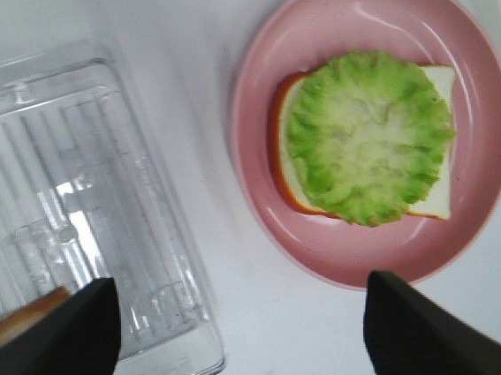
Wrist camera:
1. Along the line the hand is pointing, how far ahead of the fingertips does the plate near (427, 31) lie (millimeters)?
226
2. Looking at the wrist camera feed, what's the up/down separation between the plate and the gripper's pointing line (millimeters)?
up 68
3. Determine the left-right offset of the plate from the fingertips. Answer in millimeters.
right 135
